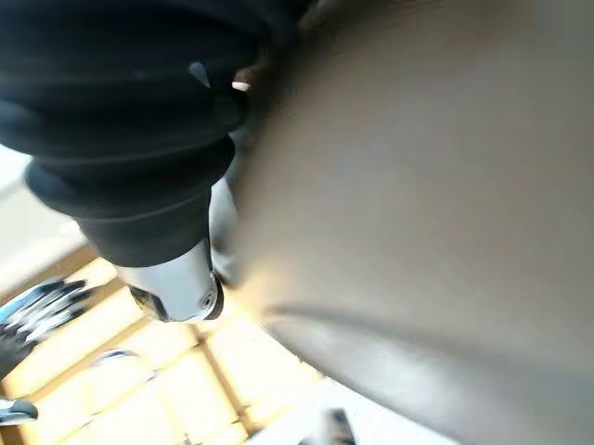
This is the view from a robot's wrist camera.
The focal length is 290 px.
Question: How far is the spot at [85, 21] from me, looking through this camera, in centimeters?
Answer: 9

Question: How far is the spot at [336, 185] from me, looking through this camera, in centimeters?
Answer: 12

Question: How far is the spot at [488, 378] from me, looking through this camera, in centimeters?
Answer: 13

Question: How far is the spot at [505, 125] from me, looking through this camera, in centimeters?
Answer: 8

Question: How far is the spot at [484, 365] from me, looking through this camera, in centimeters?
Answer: 13

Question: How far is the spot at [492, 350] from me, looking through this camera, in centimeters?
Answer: 12

